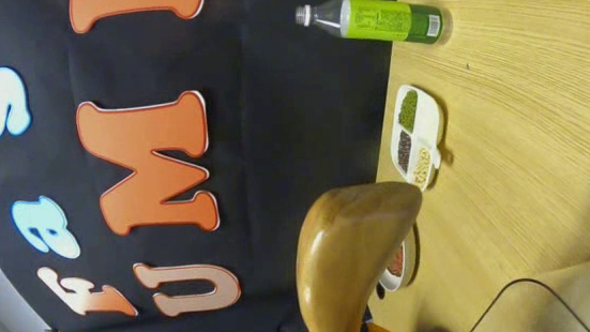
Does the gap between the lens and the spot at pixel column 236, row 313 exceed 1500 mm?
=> nope
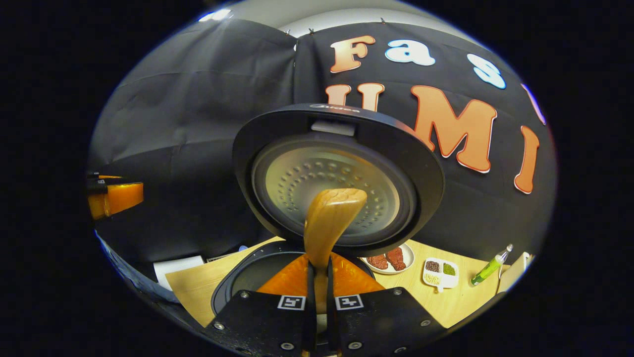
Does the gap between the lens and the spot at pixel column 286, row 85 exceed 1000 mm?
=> nope
